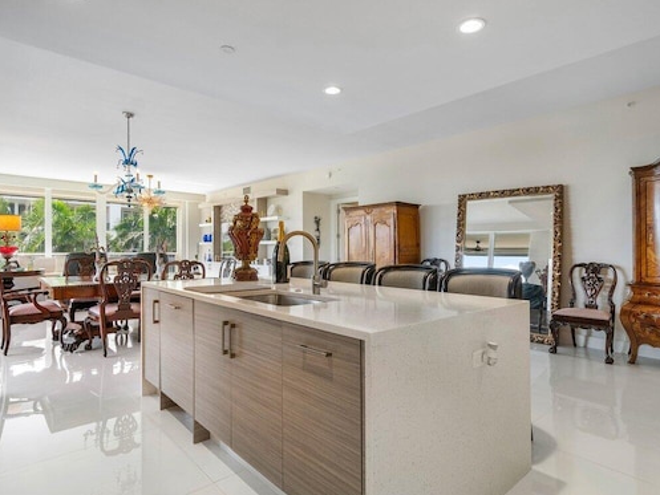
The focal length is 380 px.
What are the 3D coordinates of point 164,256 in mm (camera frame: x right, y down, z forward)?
(-2914, 173, 6893)

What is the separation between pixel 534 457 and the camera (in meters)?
1.93

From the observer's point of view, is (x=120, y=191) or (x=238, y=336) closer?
(x=238, y=336)

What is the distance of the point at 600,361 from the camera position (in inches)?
142

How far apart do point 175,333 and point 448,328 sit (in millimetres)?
1733

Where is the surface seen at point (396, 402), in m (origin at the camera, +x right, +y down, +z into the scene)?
(0.21, 0.48, 1.17)

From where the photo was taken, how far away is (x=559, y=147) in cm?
430

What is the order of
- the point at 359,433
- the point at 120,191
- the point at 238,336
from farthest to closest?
the point at 120,191 → the point at 238,336 → the point at 359,433

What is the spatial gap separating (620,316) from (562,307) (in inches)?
27.9

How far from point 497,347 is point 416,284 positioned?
1.28 m

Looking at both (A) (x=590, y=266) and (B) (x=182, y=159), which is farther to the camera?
(B) (x=182, y=159)

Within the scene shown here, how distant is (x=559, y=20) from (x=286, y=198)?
20.6ft

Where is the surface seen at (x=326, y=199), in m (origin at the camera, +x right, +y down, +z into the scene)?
(-0.07, -0.99, 8.07)

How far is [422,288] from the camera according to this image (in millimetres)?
2719

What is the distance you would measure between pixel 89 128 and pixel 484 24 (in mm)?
4727

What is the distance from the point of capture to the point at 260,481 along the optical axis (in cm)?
180

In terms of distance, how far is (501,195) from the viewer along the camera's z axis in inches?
185

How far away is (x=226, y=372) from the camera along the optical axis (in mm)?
1850

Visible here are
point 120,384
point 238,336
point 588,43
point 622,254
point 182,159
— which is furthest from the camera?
point 182,159

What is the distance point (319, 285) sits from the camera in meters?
2.36

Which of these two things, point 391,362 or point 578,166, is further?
point 578,166

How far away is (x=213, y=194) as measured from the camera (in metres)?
10.5

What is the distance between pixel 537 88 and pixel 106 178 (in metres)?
8.24
